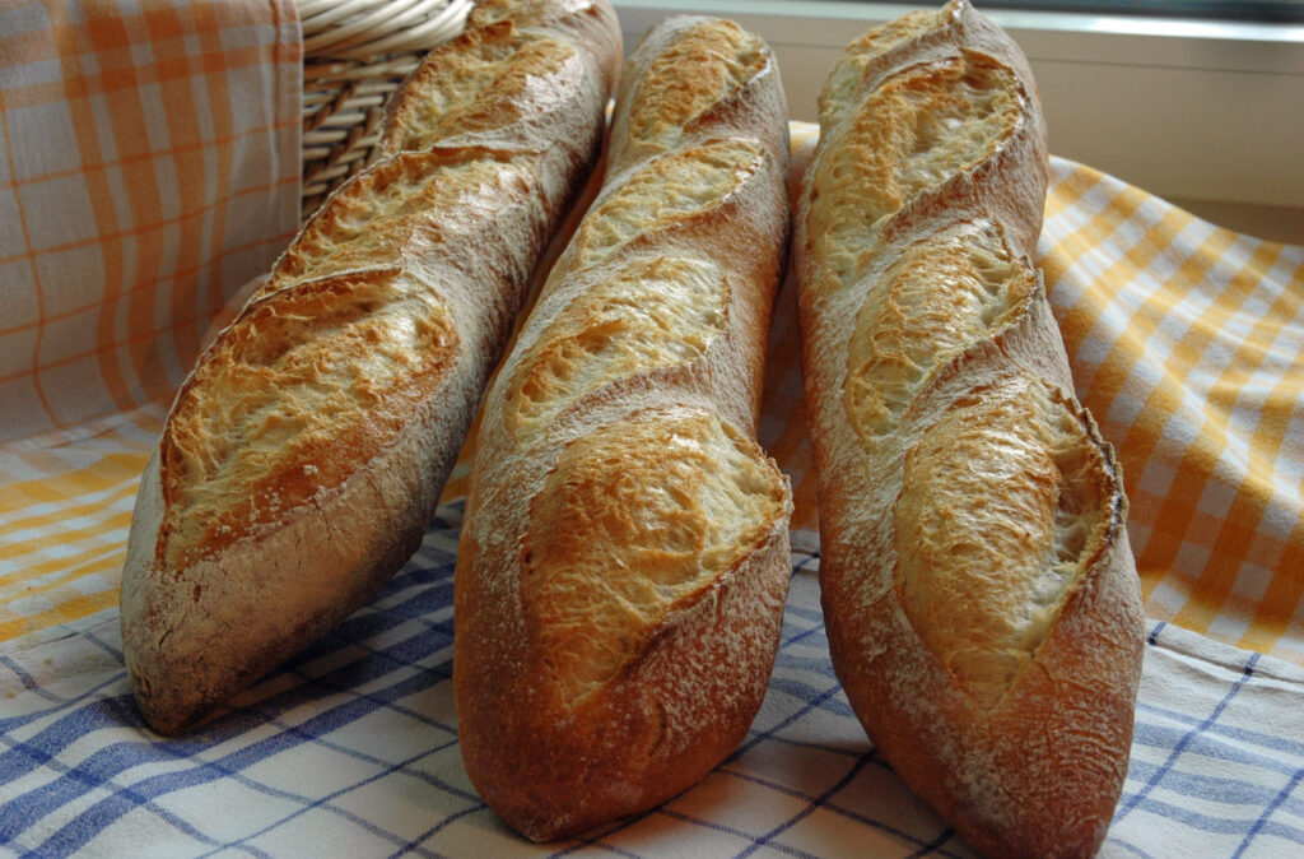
[request] please estimate depth for the baguette at column 637, row 461
Report lengths in inches.
[reply] I'd say 21 inches.
[request] Quick one: pixel column 59, row 314 nearer the lens than pixel column 347, row 507?
[reply] No
[request] does the camera sit more than 40 inches from pixel column 339, row 224
[reply] No
